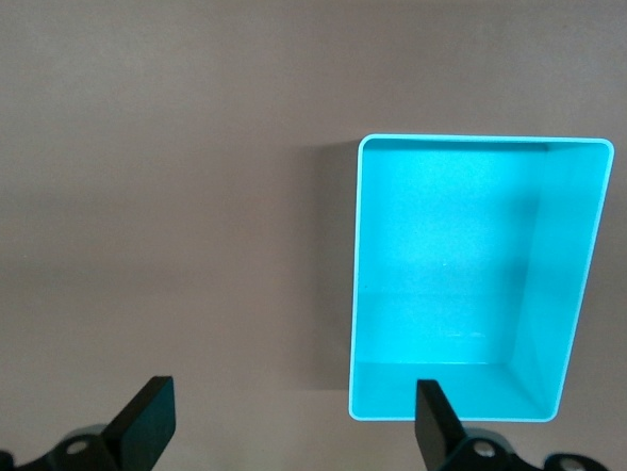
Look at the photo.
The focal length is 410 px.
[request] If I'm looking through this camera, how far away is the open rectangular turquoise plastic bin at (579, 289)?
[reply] about 41.3 cm
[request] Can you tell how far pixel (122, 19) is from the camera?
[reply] about 44.9 cm
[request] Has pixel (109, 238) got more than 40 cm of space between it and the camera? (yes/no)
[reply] yes
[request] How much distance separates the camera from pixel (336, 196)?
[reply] about 49.4 cm
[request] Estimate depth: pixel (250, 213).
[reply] about 50.4 cm
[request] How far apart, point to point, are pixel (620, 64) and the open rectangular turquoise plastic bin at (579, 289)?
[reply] about 25.4 cm
